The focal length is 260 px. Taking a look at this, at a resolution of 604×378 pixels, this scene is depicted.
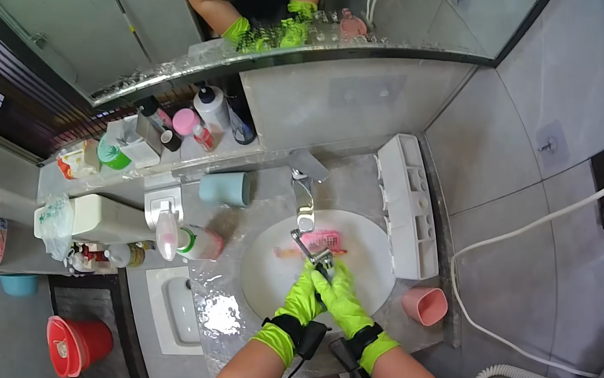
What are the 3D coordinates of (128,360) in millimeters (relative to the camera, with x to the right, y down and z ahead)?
(-1057, 1079, 1069)

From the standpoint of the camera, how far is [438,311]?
46.0cm

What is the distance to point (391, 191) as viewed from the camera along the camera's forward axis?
0.56m

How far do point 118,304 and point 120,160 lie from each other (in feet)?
3.93

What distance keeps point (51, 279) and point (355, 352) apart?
84.12 inches

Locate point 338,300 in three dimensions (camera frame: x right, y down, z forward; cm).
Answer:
(7.2, 20.9, 45.3)

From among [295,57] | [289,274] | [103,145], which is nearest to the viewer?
[295,57]

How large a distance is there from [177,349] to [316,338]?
126.3cm

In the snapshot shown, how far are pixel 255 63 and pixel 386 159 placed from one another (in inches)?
16.07

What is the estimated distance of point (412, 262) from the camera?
474 mm

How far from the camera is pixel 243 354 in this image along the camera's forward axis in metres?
0.34

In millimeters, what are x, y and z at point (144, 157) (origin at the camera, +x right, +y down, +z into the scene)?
(-372, -78, 529)

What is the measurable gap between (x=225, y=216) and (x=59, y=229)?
0.54 meters

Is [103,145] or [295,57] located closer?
[295,57]

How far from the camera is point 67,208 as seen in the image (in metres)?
0.51

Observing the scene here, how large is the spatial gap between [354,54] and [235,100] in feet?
0.88

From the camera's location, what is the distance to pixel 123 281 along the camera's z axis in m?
1.19

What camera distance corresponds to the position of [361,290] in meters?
0.63

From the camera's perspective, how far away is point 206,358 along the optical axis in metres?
0.50

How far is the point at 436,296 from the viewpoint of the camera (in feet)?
1.62

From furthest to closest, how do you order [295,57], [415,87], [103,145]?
[103,145] → [415,87] → [295,57]

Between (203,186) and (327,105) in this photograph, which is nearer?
(327,105)
